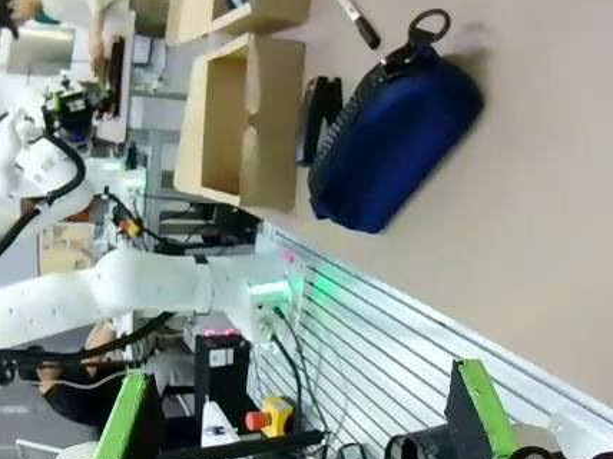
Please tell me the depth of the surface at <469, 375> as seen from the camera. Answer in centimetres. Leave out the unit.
12.5
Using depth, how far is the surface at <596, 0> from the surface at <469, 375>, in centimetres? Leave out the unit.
33.1
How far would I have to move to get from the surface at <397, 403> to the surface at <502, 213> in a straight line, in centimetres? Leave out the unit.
43.3
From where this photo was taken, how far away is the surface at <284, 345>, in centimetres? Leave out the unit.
103.1
